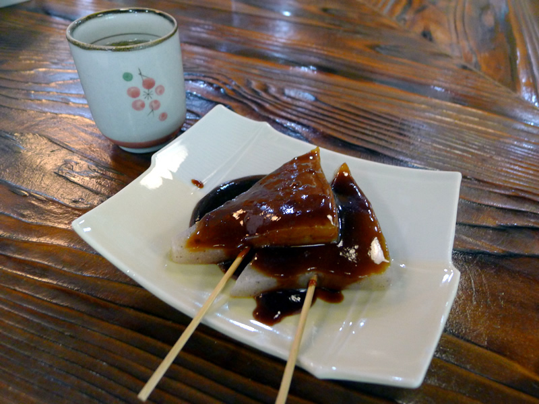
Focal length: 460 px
the ceramic teacup seen at 131,75 - width:
0.062 metres
object length the ceramic teacup seen at 131,75:
0.090 metres
spatial distance the ceramic teacup seen at 131,75 to the food on plate seen at 290,236:
0.137 metres
the food on plate seen at 290,236 physical width:
0.102 metres
